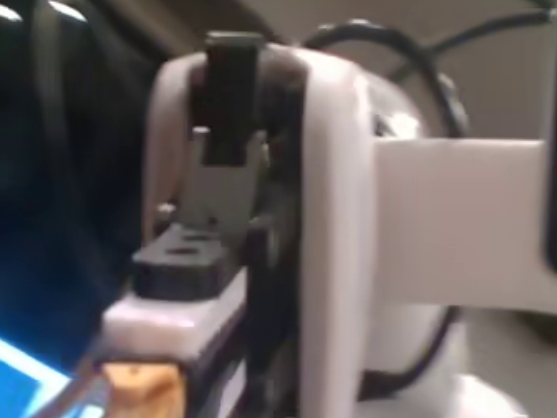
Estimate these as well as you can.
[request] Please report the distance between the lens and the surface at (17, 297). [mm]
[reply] around 3004mm
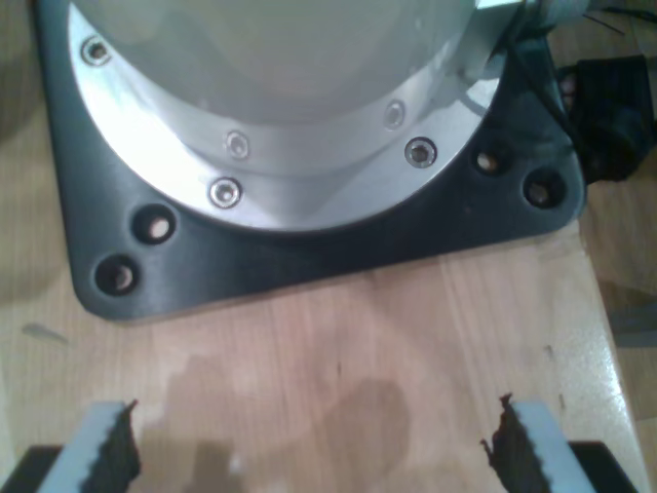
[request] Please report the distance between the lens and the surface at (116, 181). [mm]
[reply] around 180mm
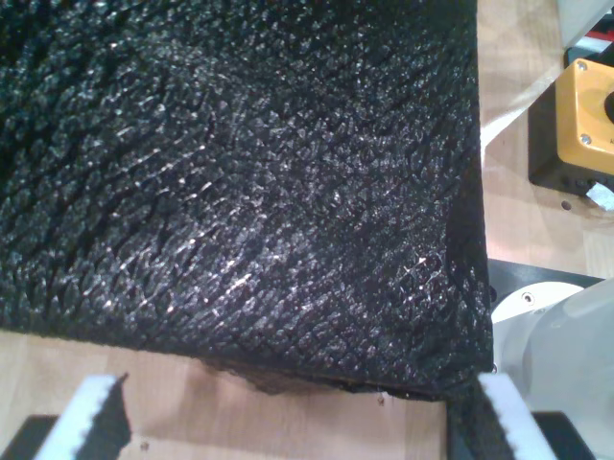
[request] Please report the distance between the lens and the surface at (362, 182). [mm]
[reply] around 276mm
